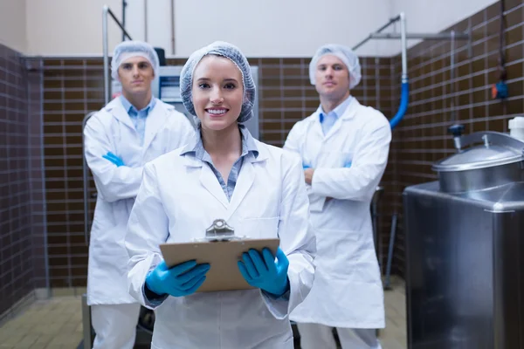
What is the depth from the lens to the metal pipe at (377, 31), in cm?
310.6
